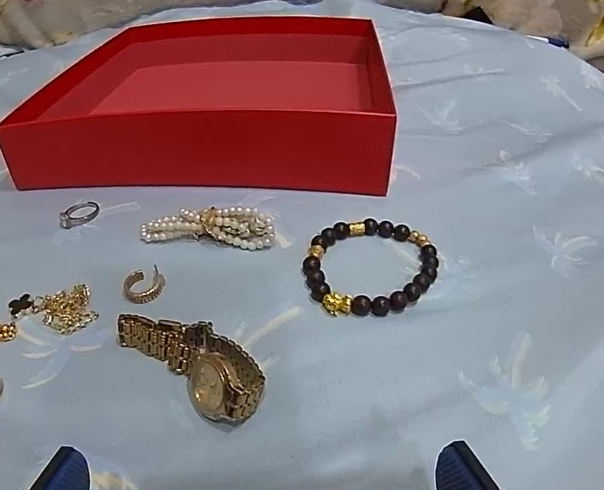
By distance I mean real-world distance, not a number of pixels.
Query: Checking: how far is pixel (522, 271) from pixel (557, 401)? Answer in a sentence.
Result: I'd say 7.6 cm.
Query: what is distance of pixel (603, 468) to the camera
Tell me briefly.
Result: Looks like 13.1 cm.
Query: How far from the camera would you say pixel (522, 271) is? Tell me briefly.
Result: About 21.5 cm from the camera.
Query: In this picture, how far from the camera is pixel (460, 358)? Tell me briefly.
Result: About 17.2 cm from the camera.
